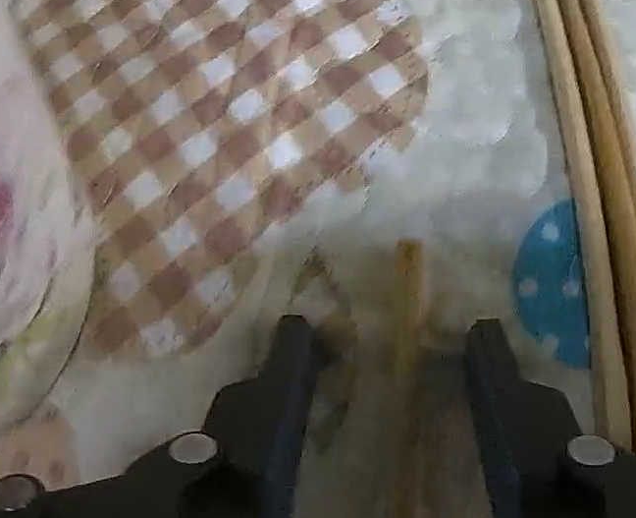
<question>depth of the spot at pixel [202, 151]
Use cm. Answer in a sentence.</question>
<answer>Along the camera's viewing axis, the spot at pixel [202, 151] is 14.4 cm out.</answer>
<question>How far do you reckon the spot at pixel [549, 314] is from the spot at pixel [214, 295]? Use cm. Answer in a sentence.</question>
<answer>In the real scene, the spot at pixel [549, 314] and the spot at pixel [214, 295] are separated by 7.4 cm, point to point.</answer>
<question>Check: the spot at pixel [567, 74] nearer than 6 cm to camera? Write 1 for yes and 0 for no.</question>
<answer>0</answer>
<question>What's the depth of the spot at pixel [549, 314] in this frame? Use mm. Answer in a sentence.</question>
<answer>From where the picture was taken, the spot at pixel [549, 314] is about 127 mm away.</answer>
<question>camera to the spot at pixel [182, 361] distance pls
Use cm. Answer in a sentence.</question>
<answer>The depth of the spot at pixel [182, 361] is 12.8 cm.</answer>
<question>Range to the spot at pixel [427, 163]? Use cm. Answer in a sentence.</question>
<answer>Looking through the camera, the spot at pixel [427, 163] is about 14.0 cm away.</answer>
